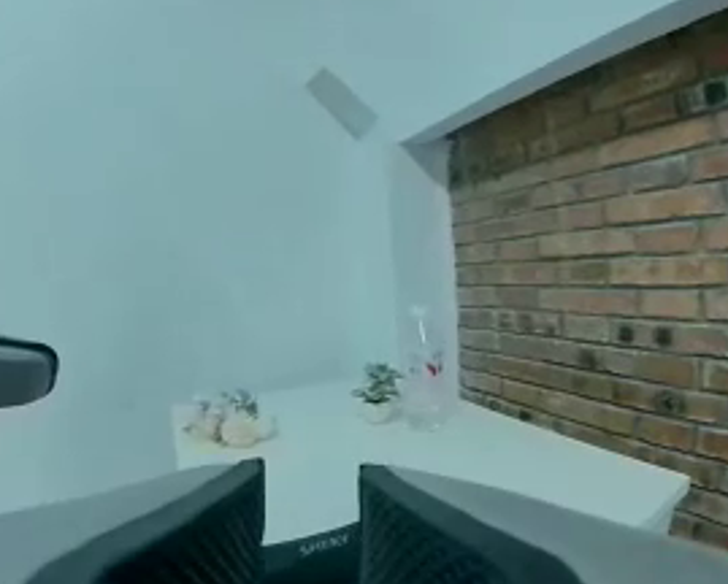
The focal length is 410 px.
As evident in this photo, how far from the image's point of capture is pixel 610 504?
44.8 centimetres

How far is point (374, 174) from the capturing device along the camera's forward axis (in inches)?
44.31

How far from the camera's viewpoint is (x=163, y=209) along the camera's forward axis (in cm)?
94.6

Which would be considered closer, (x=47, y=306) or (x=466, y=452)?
(x=466, y=452)

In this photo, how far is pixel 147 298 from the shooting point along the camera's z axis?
0.93 metres

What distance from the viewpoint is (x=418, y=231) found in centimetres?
112.9

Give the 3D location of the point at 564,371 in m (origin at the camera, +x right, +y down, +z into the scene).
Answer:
(0.443, 0.177, 0.869)

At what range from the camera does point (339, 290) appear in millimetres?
1175

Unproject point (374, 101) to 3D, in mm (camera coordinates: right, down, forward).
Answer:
(39, -531, 1077)

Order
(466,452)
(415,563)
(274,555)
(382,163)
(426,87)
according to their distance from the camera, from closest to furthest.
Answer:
(415,563) < (274,555) < (466,452) < (426,87) < (382,163)

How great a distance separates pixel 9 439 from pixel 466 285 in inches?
50.18

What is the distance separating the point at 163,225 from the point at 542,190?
36.05 inches

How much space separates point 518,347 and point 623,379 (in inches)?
10.86

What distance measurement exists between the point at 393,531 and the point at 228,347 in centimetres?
100.4

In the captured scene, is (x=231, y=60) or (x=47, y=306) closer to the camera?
(x=47, y=306)

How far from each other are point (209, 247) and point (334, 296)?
37.5cm

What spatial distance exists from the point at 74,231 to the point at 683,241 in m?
1.28

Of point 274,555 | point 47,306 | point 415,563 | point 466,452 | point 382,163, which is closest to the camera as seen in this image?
point 415,563

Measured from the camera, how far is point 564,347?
0.87 m

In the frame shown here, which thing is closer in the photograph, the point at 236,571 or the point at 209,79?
the point at 236,571

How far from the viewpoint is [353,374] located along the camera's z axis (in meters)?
1.19

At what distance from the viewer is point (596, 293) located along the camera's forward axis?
0.79 m

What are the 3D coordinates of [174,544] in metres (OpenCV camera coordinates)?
(-0.034, 0.048, 0.065)
